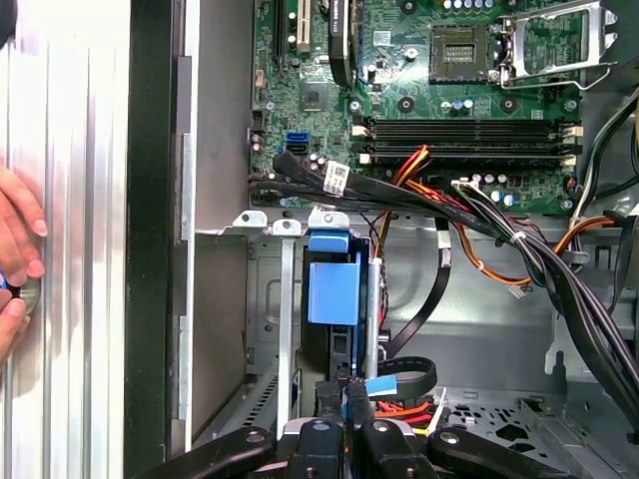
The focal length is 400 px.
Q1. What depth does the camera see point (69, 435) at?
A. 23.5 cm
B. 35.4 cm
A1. B

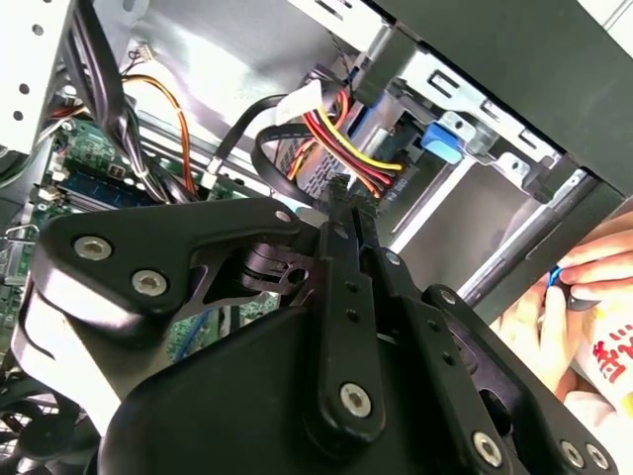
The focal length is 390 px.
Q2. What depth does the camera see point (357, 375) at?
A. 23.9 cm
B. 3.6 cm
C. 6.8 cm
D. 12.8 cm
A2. C

